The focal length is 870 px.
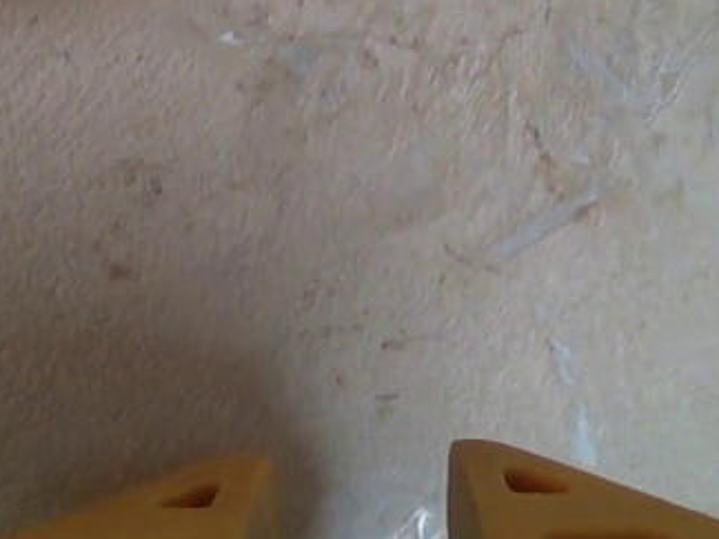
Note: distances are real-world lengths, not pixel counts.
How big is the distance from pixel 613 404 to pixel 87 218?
8.3cm

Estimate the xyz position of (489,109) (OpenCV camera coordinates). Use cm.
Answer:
(1.9, -2.3, 12.5)

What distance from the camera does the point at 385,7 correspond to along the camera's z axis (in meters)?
0.116

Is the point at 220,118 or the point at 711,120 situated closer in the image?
the point at 220,118

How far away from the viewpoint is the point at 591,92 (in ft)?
0.447

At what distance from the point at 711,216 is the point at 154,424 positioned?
0.335 ft

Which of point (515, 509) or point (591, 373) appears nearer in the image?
point (515, 509)

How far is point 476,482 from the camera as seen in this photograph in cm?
8.4

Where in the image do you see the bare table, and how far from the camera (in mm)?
(580,196), 133 mm

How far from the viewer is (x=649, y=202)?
0.141 m

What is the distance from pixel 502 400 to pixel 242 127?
2.04 inches

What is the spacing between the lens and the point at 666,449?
0.455 feet

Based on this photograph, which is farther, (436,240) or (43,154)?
(436,240)

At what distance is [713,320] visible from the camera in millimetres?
147

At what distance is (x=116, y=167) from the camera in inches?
3.75

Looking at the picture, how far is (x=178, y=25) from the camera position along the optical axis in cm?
10.0

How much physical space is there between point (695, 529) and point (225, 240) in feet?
0.187

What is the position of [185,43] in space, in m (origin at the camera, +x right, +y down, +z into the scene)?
(-0.021, -0.027, 0.101)
